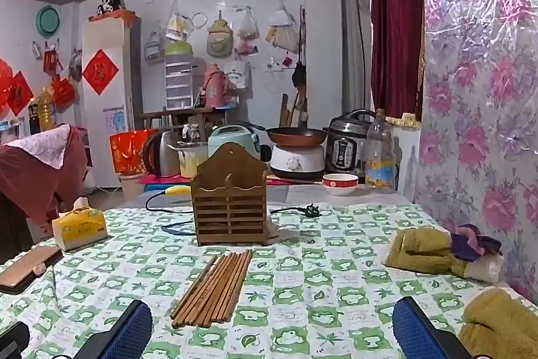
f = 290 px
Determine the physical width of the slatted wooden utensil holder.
5.7 inches
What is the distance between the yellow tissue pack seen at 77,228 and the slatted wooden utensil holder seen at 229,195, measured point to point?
13.9 inches
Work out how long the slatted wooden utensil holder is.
8.1 inches
